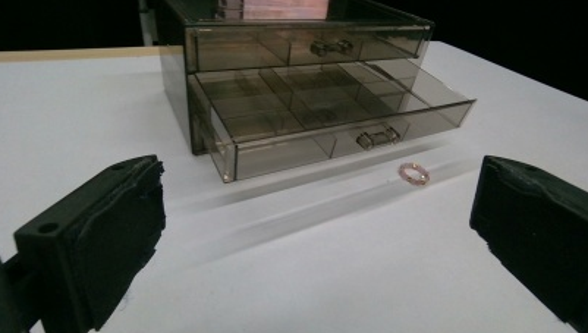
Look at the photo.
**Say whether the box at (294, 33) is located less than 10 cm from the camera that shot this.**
nope

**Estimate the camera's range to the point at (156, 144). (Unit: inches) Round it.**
11

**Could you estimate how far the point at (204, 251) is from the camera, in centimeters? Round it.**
19

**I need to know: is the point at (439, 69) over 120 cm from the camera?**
nope

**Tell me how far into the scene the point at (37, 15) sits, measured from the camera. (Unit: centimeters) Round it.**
132

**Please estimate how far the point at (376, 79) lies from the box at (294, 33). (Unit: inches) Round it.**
4

